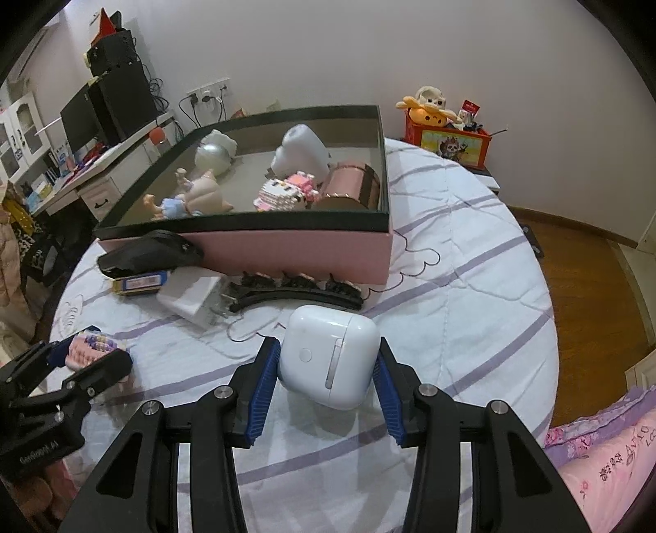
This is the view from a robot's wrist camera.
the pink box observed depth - 0.155 metres
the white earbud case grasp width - 0.040 metres
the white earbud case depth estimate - 0.098 metres
